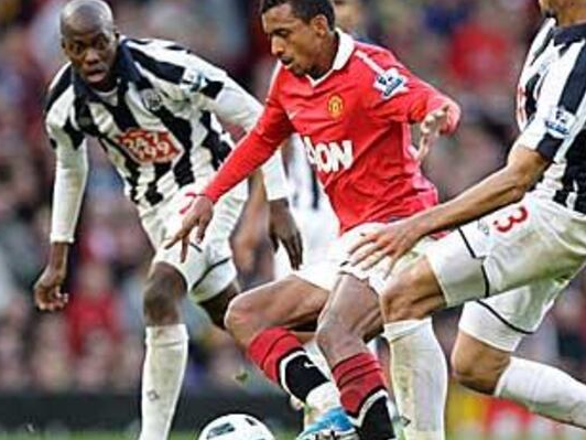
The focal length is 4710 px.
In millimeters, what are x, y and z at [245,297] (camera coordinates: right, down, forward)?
(-207, 333, 20317)

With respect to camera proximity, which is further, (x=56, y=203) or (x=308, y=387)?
(x=56, y=203)

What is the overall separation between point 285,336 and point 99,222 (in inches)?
702

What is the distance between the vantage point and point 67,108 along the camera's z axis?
23.2 metres

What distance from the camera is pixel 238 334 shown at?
20224 mm

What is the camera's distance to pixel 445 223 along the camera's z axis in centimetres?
1796

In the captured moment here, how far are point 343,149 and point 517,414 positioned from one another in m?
17.6

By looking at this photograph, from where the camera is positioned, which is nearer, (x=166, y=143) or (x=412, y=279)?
(x=412, y=279)

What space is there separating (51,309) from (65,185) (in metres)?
0.88

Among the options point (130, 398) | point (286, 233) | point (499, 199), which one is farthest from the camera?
point (130, 398)

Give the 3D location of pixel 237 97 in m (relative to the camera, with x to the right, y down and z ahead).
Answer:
(-0.27, -0.60, 23.19)

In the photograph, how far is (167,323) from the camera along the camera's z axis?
23.2 metres

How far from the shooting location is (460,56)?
41139 mm

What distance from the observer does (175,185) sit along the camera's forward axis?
928 inches

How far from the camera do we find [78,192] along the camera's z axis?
23856 millimetres

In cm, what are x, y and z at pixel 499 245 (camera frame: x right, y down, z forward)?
(83, 10, 1895)

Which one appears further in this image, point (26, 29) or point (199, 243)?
point (26, 29)

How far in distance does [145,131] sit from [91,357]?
13890 mm

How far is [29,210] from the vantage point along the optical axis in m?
38.0

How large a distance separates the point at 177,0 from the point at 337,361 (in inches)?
844

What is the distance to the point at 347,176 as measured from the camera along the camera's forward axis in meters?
20.4

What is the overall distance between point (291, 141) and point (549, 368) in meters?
7.85

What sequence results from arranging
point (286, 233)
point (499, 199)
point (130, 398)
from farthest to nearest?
1. point (130, 398)
2. point (286, 233)
3. point (499, 199)
